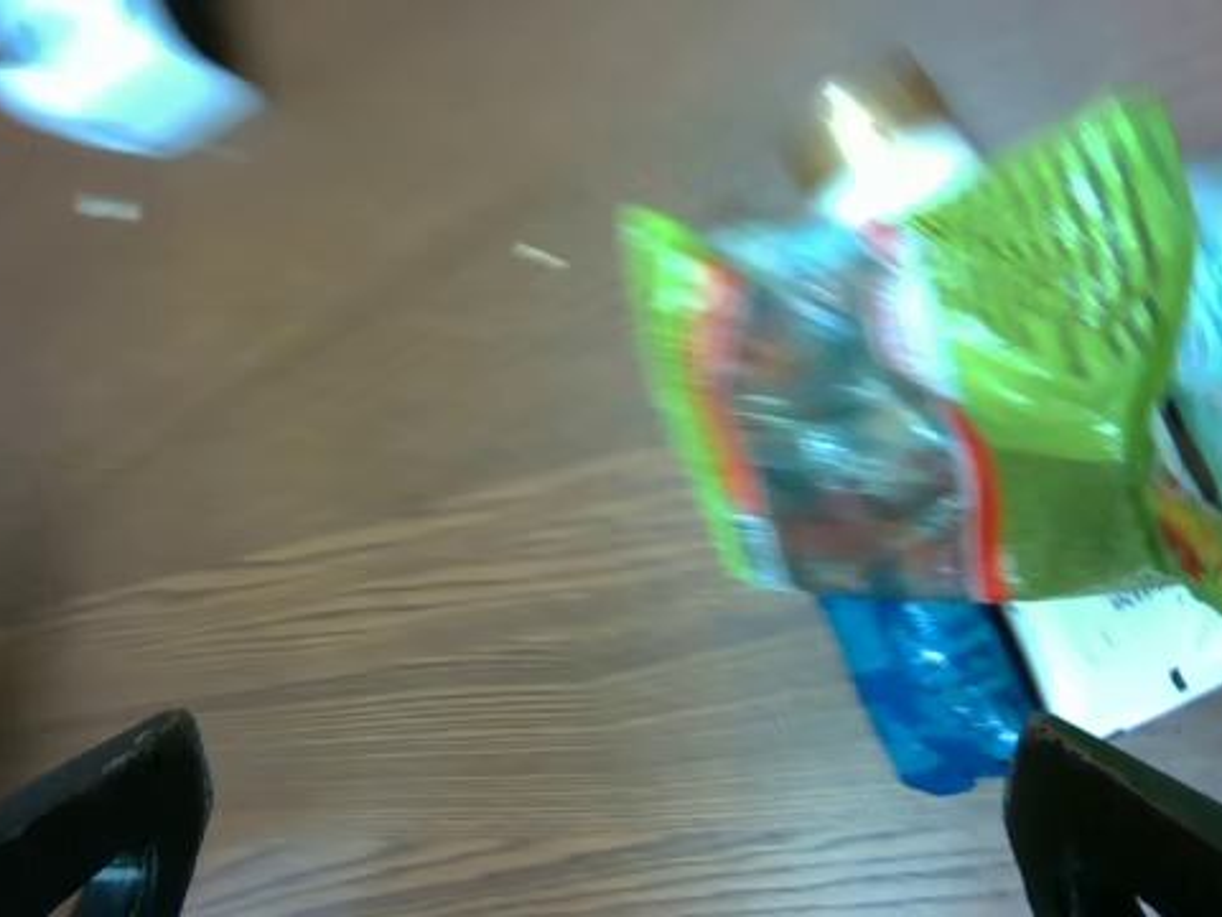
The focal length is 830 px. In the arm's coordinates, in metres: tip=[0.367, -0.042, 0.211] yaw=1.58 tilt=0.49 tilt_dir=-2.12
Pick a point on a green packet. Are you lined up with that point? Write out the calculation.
Green packet: at (907, 370)
Where the gripper would land: (837, 482)
Error right in the image: about 0.018 m
Error up in the image: about 0.036 m
Image right, in the arm's axes = (cos(yaw), sin(yaw)) = (cos(1.58), sin(1.58)) = (-0.009, 1.000)
Image up, in the arm's axes = (-sin(yaw), cos(yaw)) = (-1.000, -0.009)
Move = error right * image right + error up * image up = 0.018 * (-0.009, 1.000) + 0.036 * (-1.000, -0.009) = (-0.036, 0.018) m
New position = tip + move = (0.367, -0.042) + (-0.036, 0.018) = (0.331, -0.024) m
Length of the move = sqrt((-0.036)^2 + 0.018^2) = 0.040 m
Lined up (within 0.02 m)? 0.040 >= 0.02, so no
